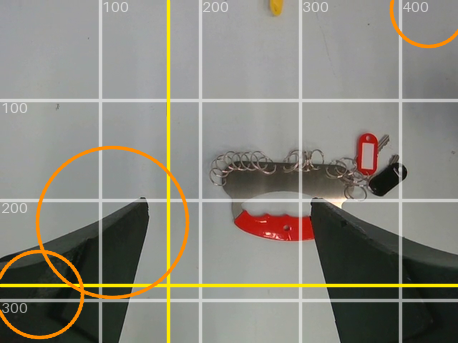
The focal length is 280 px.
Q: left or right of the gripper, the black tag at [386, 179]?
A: Right
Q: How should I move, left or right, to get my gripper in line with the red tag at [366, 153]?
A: Right
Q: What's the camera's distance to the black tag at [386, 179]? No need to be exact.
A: 0.31 meters
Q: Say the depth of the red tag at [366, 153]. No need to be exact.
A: 0.32 meters
